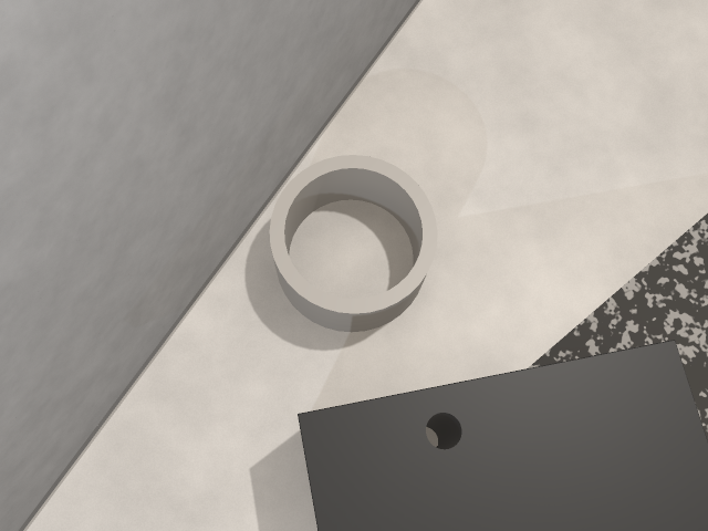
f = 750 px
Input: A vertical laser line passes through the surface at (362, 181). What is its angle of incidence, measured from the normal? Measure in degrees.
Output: 90°
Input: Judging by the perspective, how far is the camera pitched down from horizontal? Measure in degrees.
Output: 73°
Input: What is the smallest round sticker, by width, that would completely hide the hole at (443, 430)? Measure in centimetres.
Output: 1.7 centimeters
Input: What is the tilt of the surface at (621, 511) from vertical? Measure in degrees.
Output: 90°
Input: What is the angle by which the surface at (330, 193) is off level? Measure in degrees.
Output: 90°
